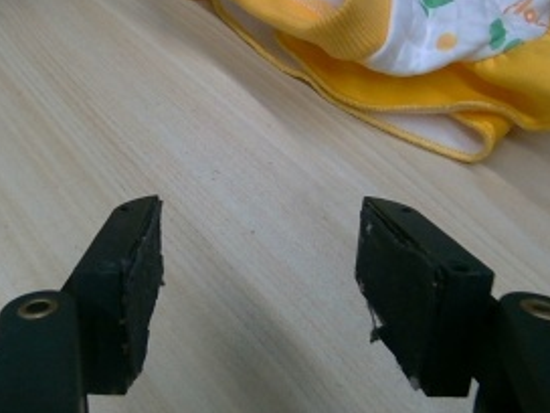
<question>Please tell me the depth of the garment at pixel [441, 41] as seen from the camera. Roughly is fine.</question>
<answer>Roughly 170 mm from the viewpoint.</answer>
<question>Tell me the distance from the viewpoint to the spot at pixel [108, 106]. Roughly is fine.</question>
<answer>The depth is 176 mm.</answer>
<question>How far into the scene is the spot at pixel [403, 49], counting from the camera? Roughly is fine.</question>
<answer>About 170 mm from the camera.</answer>
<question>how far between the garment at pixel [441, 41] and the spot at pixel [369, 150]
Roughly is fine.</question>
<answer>About 47 mm, straight-line.</answer>
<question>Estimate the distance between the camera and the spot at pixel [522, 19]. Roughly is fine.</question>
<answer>That's 177 mm.</answer>
